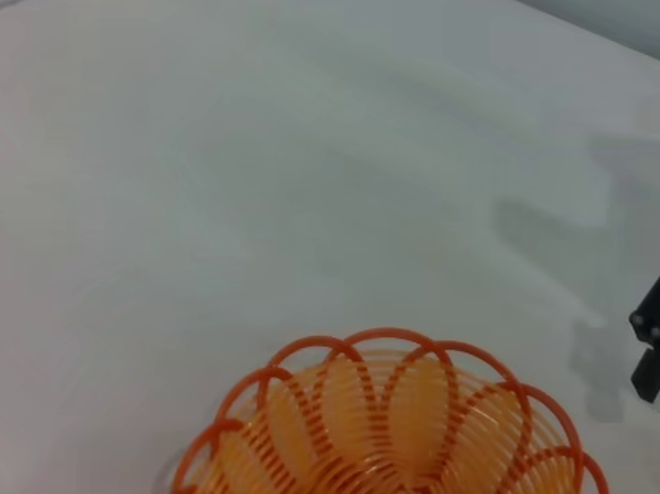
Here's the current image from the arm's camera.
<question>which is deeper the point at (383,131) or the point at (520,488)</question>
<answer>The point at (383,131)</answer>
<question>how far apart the point at (498,222) and the point at (277,247)</question>
<answer>5.8 inches</answer>
<question>Which is farther away in this picture, the point at (529,117) or the point at (294,123)?</question>
<answer>The point at (529,117)</answer>
<question>Find the real distance, not the image one, between the point at (529,117) and the point at (520,488).</question>
<answer>15.4 inches</answer>
<question>24 inches — is the point at (647,467) closer than that to the camera? True or false?</question>
<answer>True</answer>
